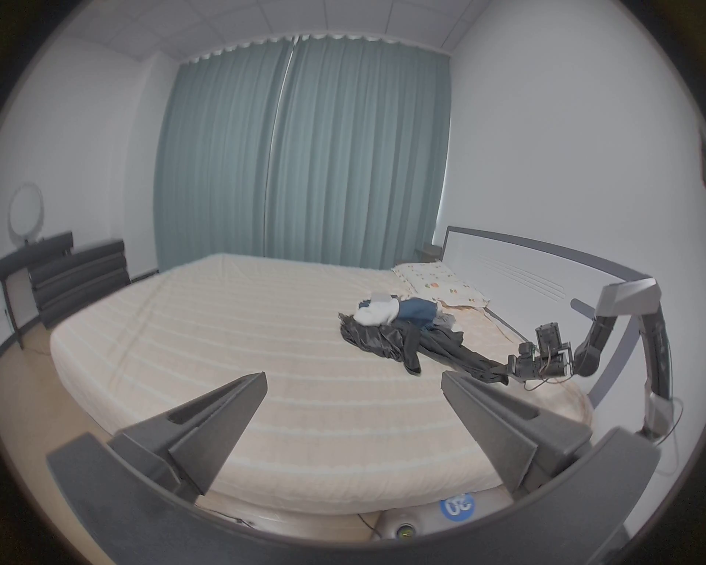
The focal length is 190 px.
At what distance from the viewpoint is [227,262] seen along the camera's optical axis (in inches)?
51.96

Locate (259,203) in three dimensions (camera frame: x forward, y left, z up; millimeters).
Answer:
(1696, 919, 781)

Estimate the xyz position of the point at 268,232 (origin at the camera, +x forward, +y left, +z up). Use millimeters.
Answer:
(1800, 844, 502)

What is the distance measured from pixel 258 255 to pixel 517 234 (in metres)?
2.128

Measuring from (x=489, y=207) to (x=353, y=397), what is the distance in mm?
1294

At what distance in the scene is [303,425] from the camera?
32.5 cm

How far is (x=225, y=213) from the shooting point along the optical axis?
1712mm

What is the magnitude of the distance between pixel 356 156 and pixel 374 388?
1.842 meters

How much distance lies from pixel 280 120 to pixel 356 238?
141.5cm

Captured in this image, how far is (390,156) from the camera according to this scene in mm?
1590

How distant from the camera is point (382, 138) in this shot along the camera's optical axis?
1530 mm

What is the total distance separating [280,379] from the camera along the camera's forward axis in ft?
1.417

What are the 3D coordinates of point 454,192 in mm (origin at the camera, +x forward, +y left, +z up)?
(1451, -895, 789)

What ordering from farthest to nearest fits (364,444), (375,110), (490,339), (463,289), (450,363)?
(375,110), (463,289), (490,339), (450,363), (364,444)

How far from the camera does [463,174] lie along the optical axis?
4.242 ft

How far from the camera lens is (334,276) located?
1.293 meters

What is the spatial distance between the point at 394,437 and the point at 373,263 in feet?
5.568

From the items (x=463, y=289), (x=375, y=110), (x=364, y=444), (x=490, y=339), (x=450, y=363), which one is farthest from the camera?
(x=375, y=110)

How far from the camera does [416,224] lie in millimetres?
1843

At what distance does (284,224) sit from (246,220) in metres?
0.414

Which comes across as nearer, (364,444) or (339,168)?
(364,444)

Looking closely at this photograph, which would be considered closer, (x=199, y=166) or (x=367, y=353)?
(x=367, y=353)

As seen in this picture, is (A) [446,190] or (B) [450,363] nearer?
(B) [450,363]
